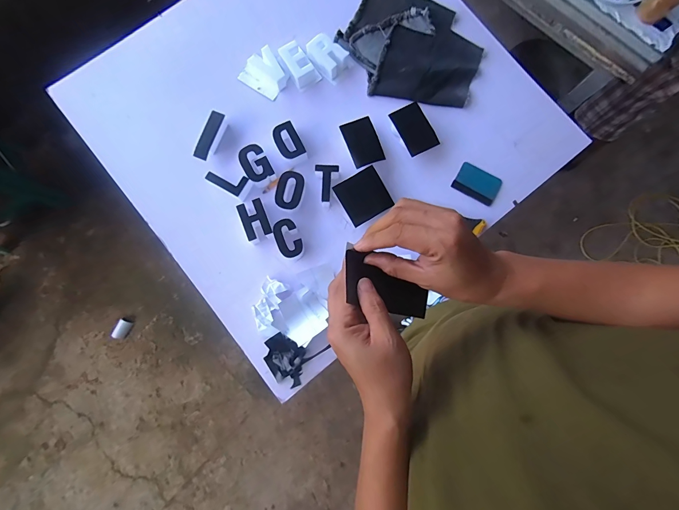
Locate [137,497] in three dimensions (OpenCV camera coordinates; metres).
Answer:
(-0.789, 0.948, 1.306)

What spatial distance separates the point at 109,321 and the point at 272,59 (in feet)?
4.228

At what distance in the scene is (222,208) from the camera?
0.774 metres

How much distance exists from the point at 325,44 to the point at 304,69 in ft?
0.251

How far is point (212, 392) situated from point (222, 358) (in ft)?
0.463

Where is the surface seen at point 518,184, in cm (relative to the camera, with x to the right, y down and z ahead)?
(41.0, -16.2, 76.5)

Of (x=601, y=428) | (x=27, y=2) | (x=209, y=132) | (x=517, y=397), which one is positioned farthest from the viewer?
(x=27, y=2)

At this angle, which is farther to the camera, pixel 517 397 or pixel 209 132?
pixel 209 132

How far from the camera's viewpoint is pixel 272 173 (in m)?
0.724

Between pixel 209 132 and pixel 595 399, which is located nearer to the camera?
pixel 595 399

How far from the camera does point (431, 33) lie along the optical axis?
800 mm

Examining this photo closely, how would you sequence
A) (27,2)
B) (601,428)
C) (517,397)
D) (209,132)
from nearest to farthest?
1. (601,428)
2. (517,397)
3. (209,132)
4. (27,2)

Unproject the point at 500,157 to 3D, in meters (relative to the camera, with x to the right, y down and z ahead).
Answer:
(0.370, -0.225, 0.769)

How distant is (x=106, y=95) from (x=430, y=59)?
0.770 metres

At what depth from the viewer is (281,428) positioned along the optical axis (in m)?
1.334

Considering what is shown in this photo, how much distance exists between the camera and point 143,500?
130.1cm

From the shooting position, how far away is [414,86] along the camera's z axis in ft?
2.492

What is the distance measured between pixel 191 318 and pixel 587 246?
5.823ft

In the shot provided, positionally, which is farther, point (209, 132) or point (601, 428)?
point (209, 132)

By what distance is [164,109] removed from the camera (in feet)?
2.643

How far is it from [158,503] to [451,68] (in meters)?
1.785

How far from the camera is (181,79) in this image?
815mm

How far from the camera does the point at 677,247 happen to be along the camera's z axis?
1.493m
